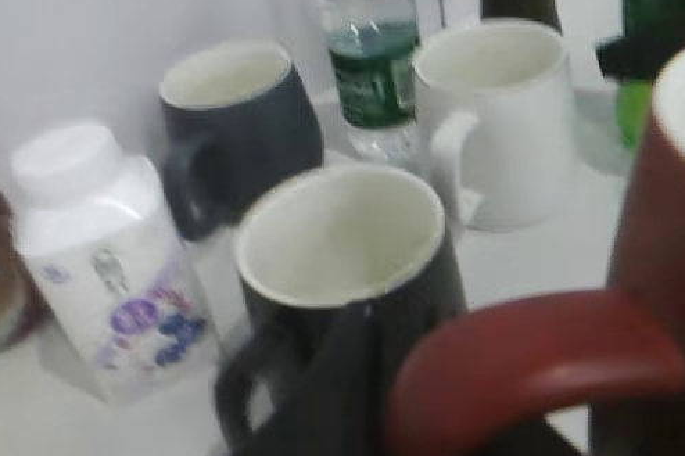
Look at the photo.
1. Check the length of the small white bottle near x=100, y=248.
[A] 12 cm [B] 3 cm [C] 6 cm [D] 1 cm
[A]
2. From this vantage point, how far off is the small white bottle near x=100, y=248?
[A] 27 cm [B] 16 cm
[A]
